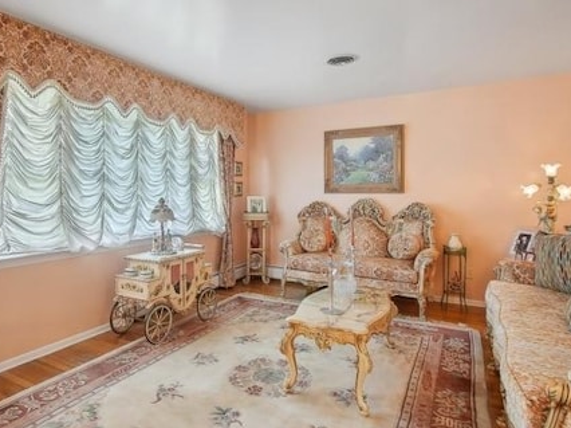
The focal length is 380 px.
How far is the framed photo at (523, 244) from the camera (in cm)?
393.8
